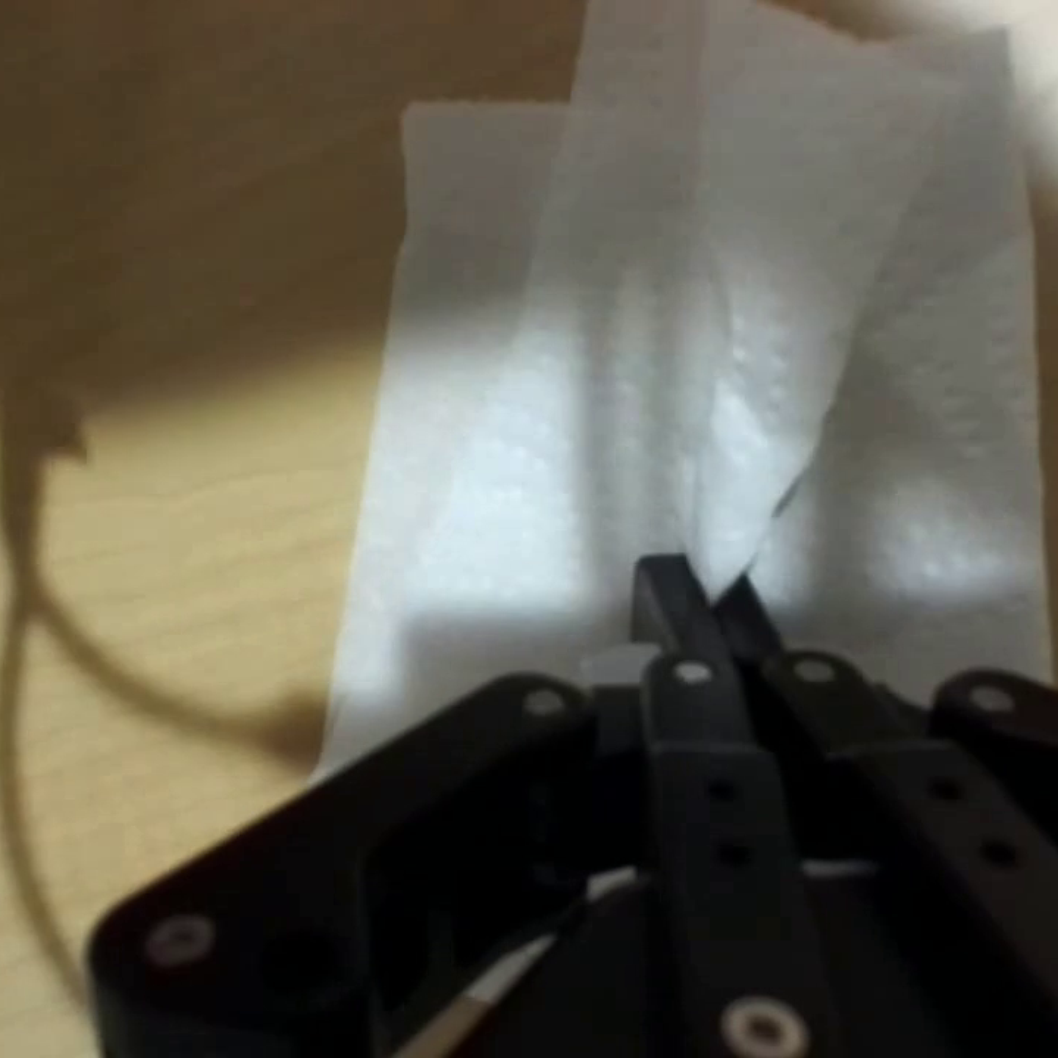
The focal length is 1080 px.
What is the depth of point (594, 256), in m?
0.174
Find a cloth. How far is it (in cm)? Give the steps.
Pixel: (498, 470)
Endpoints: (380, 392), (1034, 362)
Size in pixels = sqrt((1034 - 380)^2 + (392 - 362)^2) = 655 px
Real size: about 10.4 cm
Depth = focal length * real size / size in pixels = 1080 * 10.4 / 655 = 17.1 cm
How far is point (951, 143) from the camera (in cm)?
16.2
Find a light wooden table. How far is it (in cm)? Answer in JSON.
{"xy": [191, 500], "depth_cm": 20.0}
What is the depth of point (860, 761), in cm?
10.4
